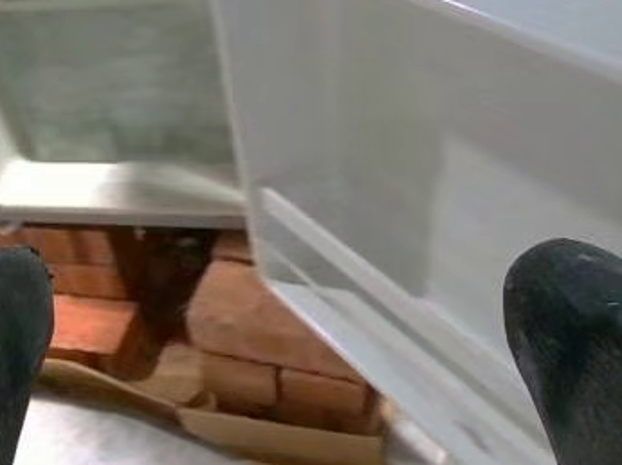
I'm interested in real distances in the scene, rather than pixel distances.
d(the point at [457, 199], the point at [83, 294]): 65.7 cm
depth order the point at [457, 199] vs the point at [253, 217] - farther: the point at [253, 217]
depth at the point at [143, 422]: 91.9 cm
the point at [175, 334] depth estimate: 101.4 cm
3D distance between the point at [143, 422] and the point at [253, 217]: 41.5 cm
distance camera to the point at [410, 305]: 55.3 cm
the point at [390, 420] depth from viewpoint: 90.4 cm
